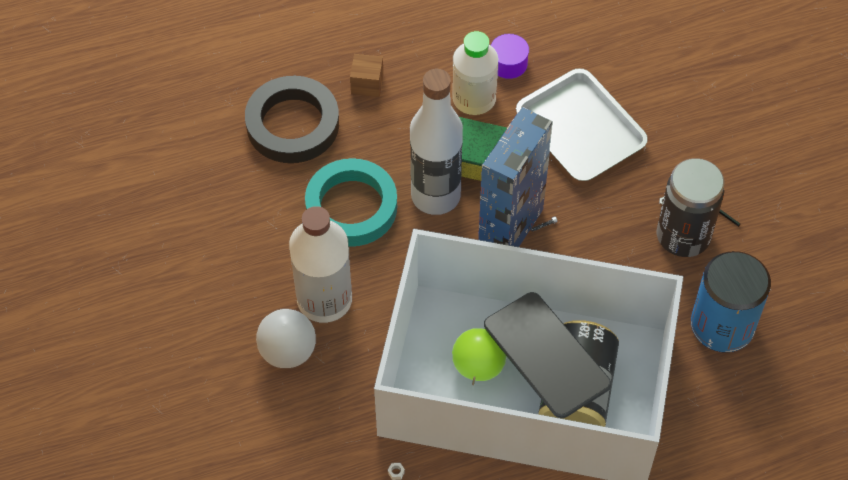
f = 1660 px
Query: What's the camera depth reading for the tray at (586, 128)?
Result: 2.05 m.
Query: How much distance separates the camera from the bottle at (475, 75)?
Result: 1.99 m, roughly.
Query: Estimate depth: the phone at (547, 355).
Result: Depth: 1.80 m.
